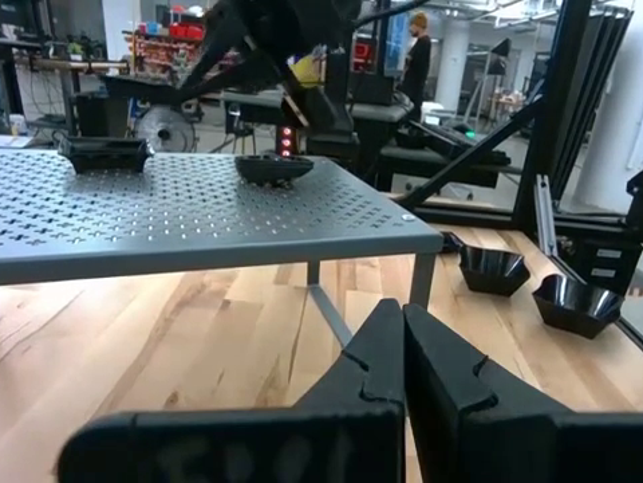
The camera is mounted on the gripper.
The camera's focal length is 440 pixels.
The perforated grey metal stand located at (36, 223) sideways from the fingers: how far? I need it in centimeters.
18.1 centimeters to the left
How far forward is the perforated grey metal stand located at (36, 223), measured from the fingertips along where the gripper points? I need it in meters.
about 0.115 meters
